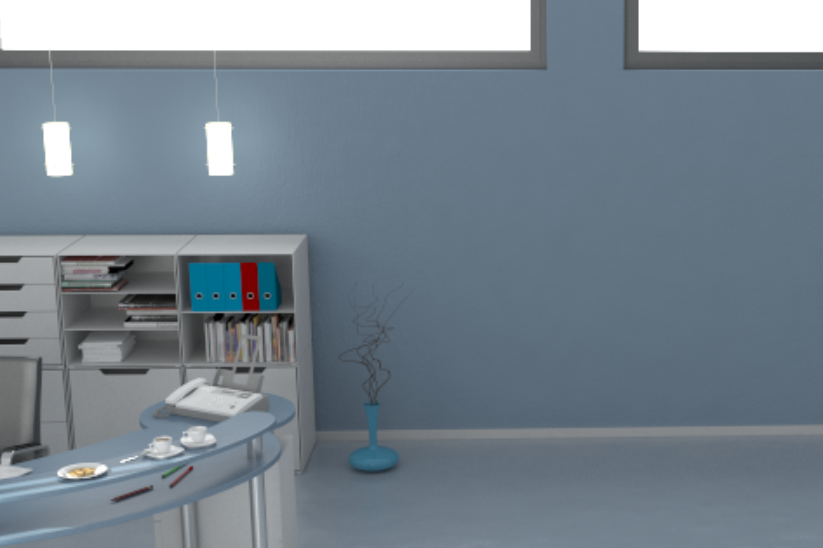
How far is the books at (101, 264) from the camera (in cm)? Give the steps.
Edge pixels: (60, 265), (131, 265)
Actual size ≈ 35.7 cm
Apparent size = 131 - 60 = 71 px
Focal length ≈ 1540 px
Distance = focal length * actual size / apparent size = 1540 * 35.7 / 71 = 774.3 cm
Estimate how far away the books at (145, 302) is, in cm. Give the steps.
Edge pixels: (119, 303), (178, 303)
Actual size ≈ 29.4 cm
Apparent size = 178 - 119 = 59 px
Distance = focal length * actual size / apparent size = 1540 * 29.4 / 59 = 767.4 cm
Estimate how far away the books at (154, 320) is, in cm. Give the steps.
Edge pixels: (124, 321), (178, 322)
Actual size ≈ 27.4 cm
Apparent size = sqrt((178 - 124)^2 + (322 - 321)^2) = 54 px
Distance = focal length * actual size / apparent size = 1540 * 27.4 / 54 = 781.4 cm
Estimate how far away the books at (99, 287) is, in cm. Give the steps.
Edge pixels: (60, 288), (127, 283)
Actual size ≈ 33.4 cm
Apparent size = sqrt((127 - 60)^2 + (288 - 283)^2) = 67 px
Distance = focal length * actual size / apparent size = 1540 * 33.4 / 67 = 767.7 cm
